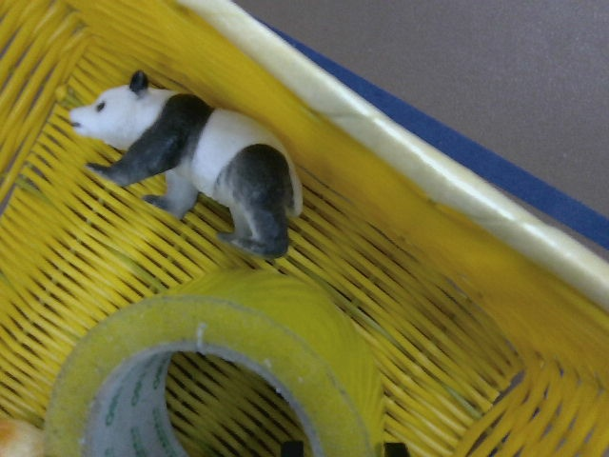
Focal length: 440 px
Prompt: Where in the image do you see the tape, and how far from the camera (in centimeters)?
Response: (314, 315), 15 cm

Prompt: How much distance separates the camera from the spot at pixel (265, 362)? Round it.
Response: Depth: 13 cm.

